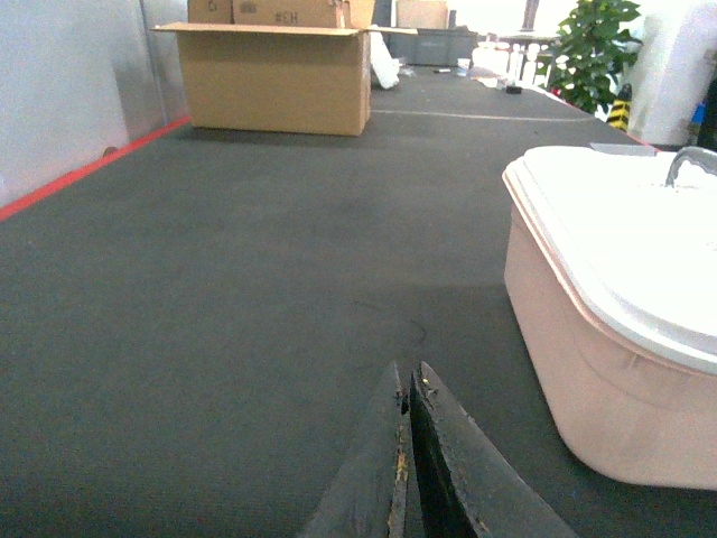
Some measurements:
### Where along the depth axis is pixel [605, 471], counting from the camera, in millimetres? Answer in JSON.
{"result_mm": 313}

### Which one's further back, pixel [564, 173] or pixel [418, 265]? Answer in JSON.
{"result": "pixel [418, 265]"}

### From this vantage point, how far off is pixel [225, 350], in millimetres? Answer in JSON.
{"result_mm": 439}

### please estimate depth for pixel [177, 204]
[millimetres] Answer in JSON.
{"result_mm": 758}

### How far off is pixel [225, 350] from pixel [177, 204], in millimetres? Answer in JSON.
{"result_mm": 416}

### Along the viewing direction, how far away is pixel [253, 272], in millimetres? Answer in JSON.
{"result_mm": 565}

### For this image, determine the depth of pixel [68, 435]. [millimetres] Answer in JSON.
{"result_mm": 351}

